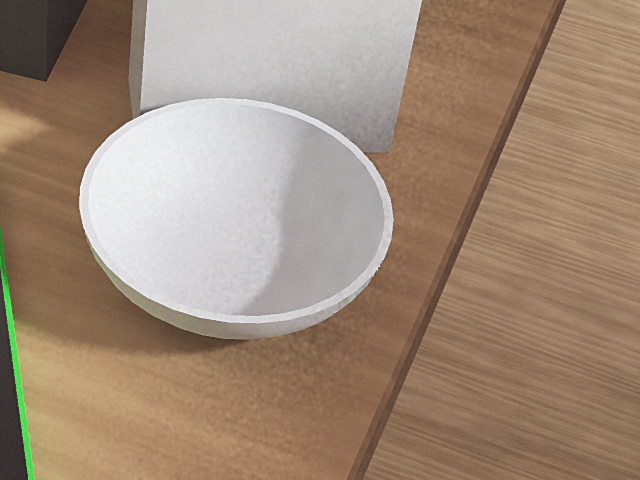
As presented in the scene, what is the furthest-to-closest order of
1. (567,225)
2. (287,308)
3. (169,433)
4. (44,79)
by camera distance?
1. (567,225)
2. (44,79)
3. (287,308)
4. (169,433)

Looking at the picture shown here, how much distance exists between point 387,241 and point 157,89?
10.2cm

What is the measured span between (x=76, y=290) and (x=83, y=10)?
14.9 cm

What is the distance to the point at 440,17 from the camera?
0.721 m

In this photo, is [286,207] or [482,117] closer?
[286,207]

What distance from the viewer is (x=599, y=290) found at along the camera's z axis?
4.968 ft

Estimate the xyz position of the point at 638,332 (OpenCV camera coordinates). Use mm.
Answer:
(270, 78, 1486)

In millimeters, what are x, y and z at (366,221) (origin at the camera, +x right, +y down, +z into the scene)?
(16, -6, 607)

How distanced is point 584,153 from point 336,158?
1.044 metres

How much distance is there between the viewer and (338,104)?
638 mm

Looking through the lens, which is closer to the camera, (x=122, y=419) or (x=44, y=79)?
(x=122, y=419)

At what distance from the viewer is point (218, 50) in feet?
2.004

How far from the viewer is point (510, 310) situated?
4.872ft

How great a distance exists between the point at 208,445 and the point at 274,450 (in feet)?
0.069

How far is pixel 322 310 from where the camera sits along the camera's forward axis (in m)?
0.561

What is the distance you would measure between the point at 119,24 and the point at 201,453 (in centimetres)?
21.1

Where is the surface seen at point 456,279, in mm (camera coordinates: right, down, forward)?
(117, 34, 1502)

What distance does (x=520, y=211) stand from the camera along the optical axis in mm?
1570

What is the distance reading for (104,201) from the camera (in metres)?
0.599

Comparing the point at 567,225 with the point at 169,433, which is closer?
the point at 169,433

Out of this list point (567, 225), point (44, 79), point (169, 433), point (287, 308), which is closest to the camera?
point (169, 433)

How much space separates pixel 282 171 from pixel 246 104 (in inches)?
1.08

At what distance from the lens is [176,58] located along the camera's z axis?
61.1 cm
